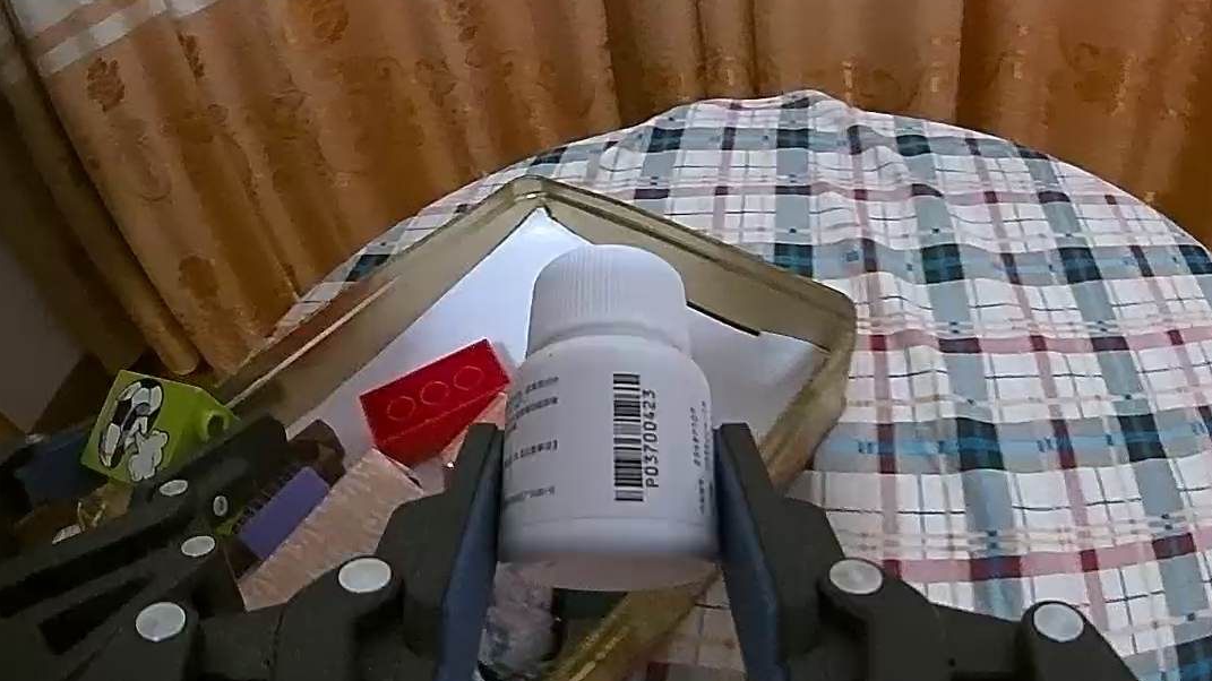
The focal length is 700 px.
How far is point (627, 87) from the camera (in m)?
0.67
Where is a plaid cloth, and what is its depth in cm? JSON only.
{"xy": [1082, 415], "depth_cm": 24.3}
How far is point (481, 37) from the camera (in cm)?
65.5
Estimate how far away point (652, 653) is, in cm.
21.2
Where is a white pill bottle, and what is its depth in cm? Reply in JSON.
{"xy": [610, 436], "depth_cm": 10.1}
